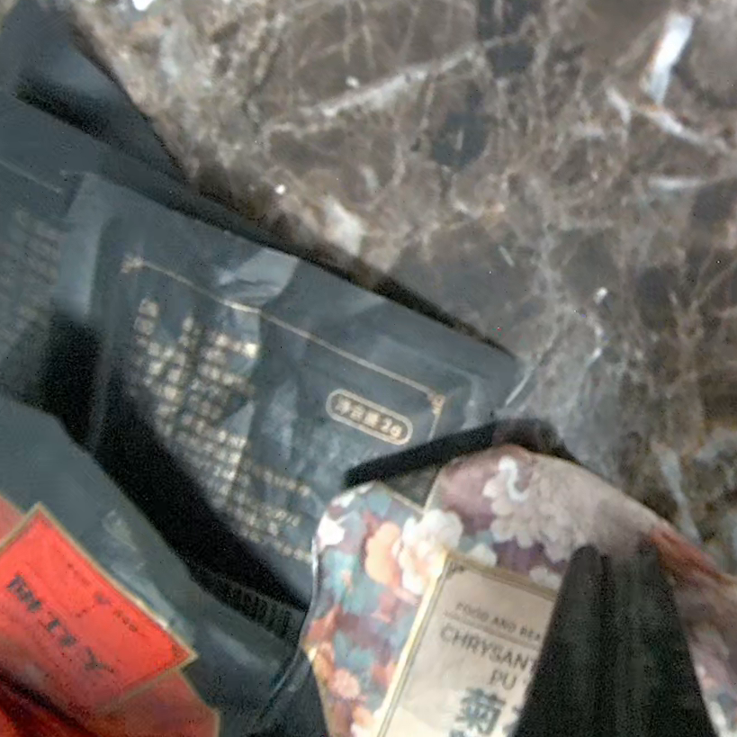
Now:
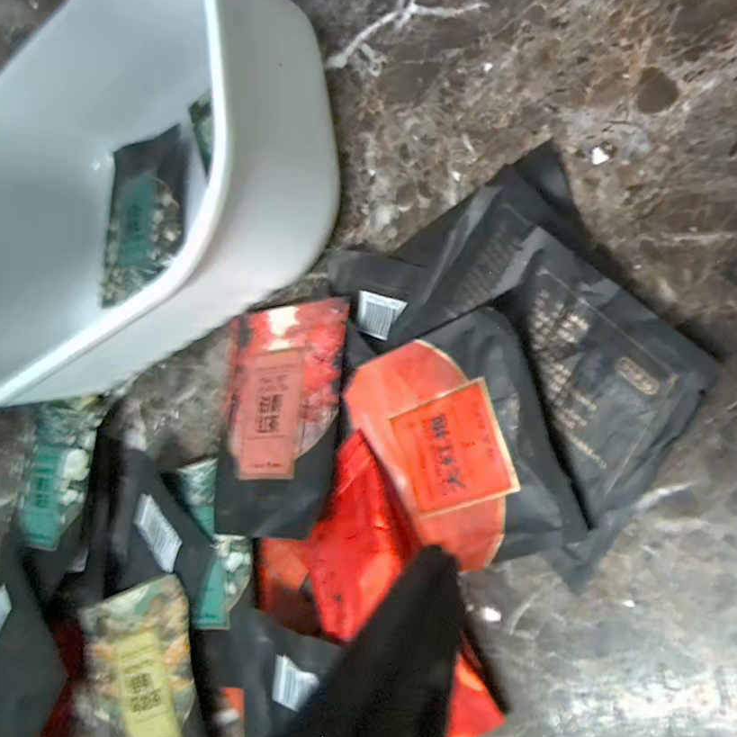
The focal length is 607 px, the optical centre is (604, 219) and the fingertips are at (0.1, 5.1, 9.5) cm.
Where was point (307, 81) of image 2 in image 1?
out of view
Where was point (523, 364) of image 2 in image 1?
[90, 458]
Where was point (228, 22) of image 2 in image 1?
out of view
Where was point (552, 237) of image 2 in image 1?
[122, 187]
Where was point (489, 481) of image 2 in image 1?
[144, 657]
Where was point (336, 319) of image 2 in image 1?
out of view
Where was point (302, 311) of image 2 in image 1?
out of view
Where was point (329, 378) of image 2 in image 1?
out of view
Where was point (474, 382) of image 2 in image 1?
[33, 514]
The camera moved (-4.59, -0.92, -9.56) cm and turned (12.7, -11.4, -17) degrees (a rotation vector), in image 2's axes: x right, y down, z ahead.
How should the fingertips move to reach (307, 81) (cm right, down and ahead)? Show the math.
Same point in image 1: out of view, so can't triangulate
Estimated depth ~ 27.6 cm
Right of the camera ~ -13.5 cm
Down from the camera ~ -5.9 cm
From the fingertips = (right, down, depth) - fingertips = (-13.5, -5.9, 27.6) - (0.1, 5.1, 9.5) = (-13.6, -11.0, 18.1) cm
Is that point where the fingertips would close? no
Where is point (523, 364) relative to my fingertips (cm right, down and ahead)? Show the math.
Same point in image 1: (90, 458)
Lens distortion: small
With the camera's turn undone = (90, 458) rotated by (-12.7, 11.4, 17) degrees = (177, 437)
Parallax in x = 177 - 523 = -346 px
Pixels from centre = 177 - 604 = -427 px
Depth = (focal length * move right - pixels from centre * move ahead) / parallax = (607 * (-4.59) - (-427) * (-9.56)) / (-346) = (-2786.13 - 4082.12) / (-346) = -6868.25 / (-346) = 19.9 cm
Right of the camera ~ -2.7 cm
Down from the camera ~ 4.4 cm
From the fingertips = (right, down, depth) - fingertips = (-2.7, 4.4, 19.9) - (0.1, 5.1, 9.5) = (-2.8, -0.7, 10.4) cm
Is that point where the fingertips would close? no
